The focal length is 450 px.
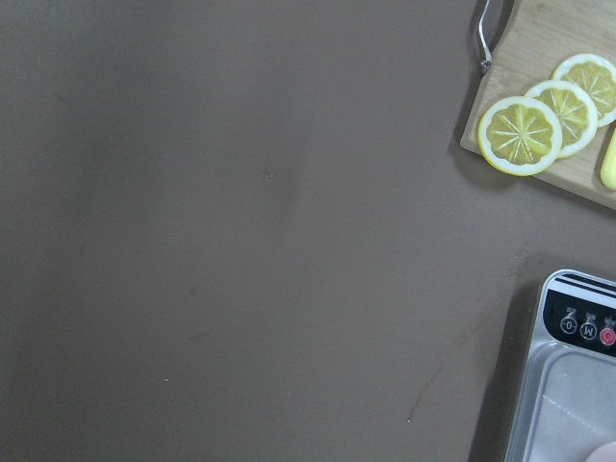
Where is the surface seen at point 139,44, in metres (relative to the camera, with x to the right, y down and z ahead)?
(-0.127, -0.142, 0.336)

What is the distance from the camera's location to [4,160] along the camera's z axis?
0.32m

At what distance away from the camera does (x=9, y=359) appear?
302 mm

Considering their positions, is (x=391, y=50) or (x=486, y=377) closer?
(x=486, y=377)

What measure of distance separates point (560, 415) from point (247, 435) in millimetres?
203

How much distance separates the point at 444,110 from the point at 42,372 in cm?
34.3

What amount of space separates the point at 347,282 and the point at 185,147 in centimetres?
15.4

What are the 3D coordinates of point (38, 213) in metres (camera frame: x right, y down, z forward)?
(-0.190, -0.014, 0.316)

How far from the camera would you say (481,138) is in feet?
1.05

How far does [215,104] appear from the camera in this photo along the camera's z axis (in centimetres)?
33.3

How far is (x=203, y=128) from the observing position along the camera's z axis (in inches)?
13.00

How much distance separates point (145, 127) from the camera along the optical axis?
328 millimetres

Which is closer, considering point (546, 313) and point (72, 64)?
point (546, 313)

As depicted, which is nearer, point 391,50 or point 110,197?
point 110,197

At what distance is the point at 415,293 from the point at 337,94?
159 mm

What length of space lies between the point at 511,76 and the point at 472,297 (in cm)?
16.6

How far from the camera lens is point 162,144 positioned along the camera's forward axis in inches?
12.87

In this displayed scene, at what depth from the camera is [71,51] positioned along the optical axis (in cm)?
33.2

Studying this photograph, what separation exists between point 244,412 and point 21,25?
328mm

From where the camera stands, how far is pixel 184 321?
0.31 meters

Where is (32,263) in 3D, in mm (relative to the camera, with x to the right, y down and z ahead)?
(-192, 21, 311)
